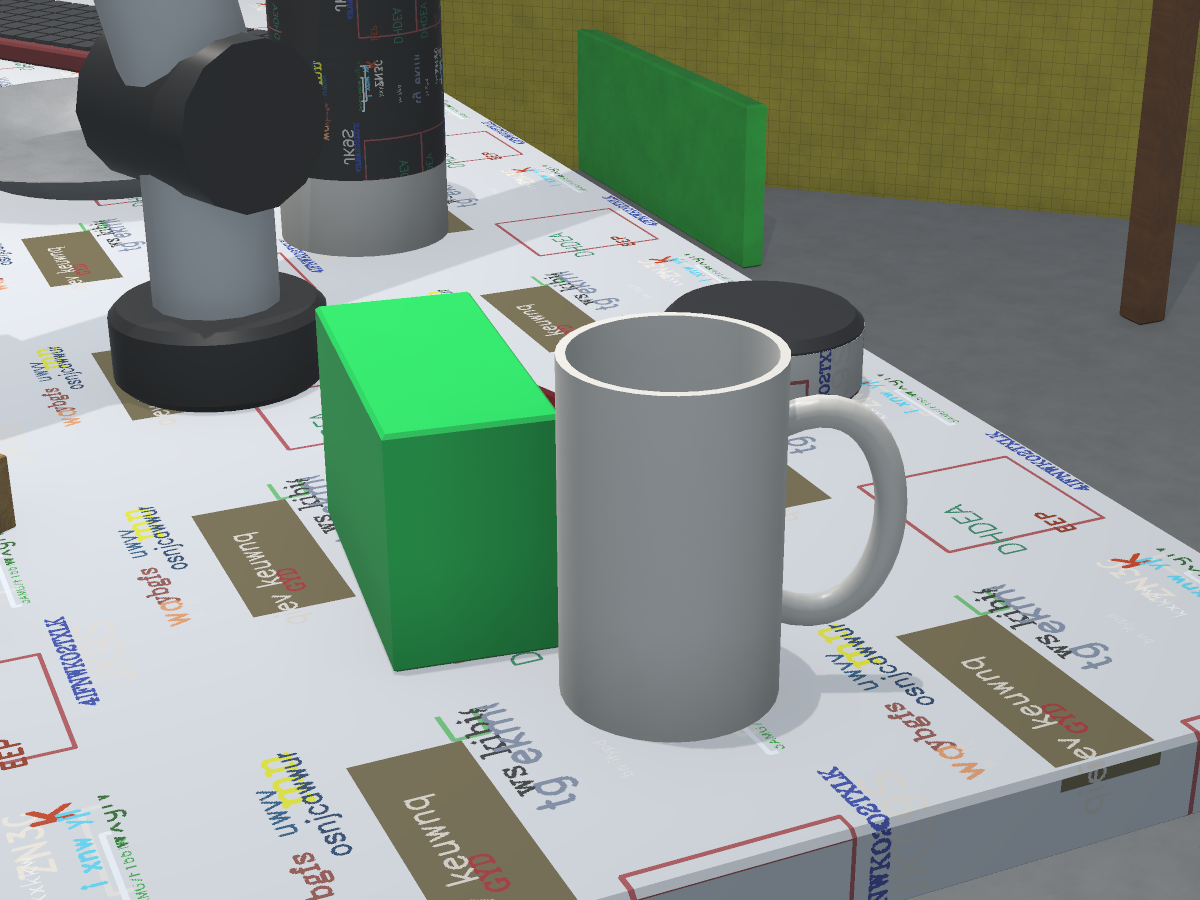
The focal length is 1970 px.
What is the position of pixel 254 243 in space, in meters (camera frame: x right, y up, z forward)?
(-0.143, 0.085, 0.816)

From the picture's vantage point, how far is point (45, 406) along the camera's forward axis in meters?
0.82

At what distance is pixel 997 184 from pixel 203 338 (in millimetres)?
2823

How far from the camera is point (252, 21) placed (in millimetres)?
1559

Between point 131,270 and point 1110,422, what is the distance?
183.1 centimetres

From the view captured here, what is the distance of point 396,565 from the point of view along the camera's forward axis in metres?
0.61

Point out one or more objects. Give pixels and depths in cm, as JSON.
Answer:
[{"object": "block", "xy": [440, 478], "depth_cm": 59.9}]

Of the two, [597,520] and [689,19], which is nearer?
[597,520]

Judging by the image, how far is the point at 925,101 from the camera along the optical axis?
3.44m

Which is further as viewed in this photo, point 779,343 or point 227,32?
point 227,32

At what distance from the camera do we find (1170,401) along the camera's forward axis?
2647 mm

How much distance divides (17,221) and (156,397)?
0.988 feet

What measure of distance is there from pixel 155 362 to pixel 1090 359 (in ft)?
7.12

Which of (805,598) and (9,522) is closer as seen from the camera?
(805,598)

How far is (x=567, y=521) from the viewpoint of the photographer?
575 millimetres

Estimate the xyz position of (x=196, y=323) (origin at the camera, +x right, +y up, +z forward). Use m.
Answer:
(-0.167, 0.052, 0.815)

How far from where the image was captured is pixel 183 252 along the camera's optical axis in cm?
80.7

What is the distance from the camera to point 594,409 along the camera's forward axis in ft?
1.80
